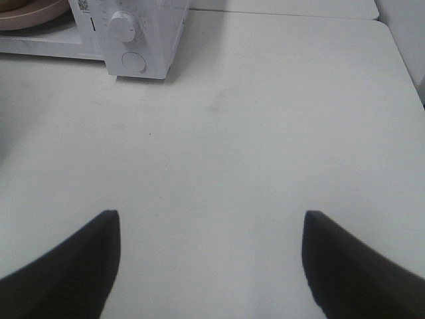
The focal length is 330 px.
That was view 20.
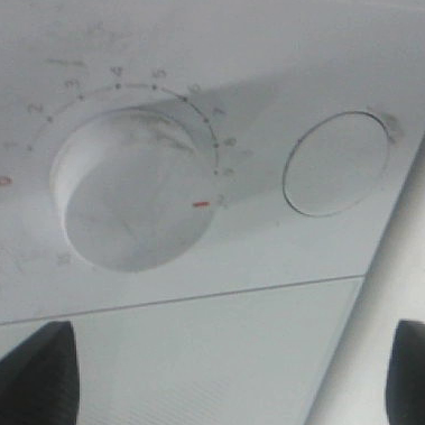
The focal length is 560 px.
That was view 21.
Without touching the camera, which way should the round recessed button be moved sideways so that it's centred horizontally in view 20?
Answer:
right
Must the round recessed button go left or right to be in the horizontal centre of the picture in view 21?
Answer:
left
